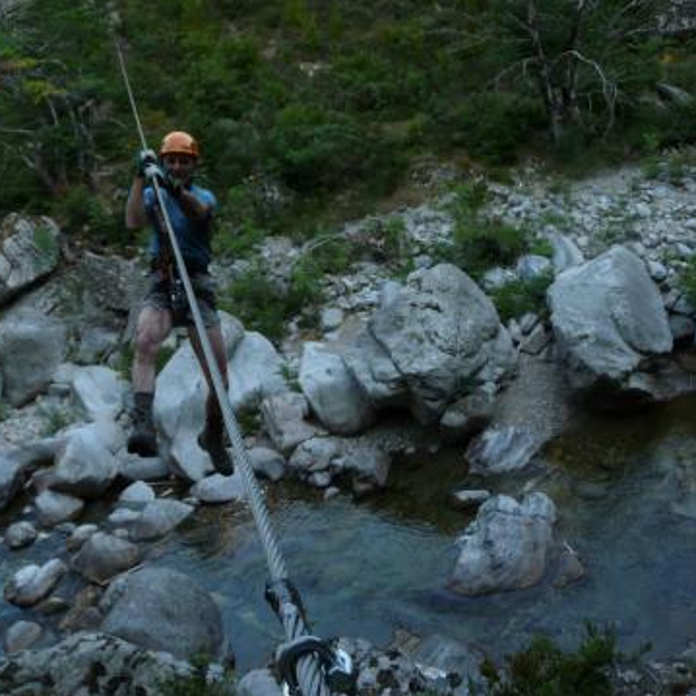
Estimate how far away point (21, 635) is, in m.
6.664
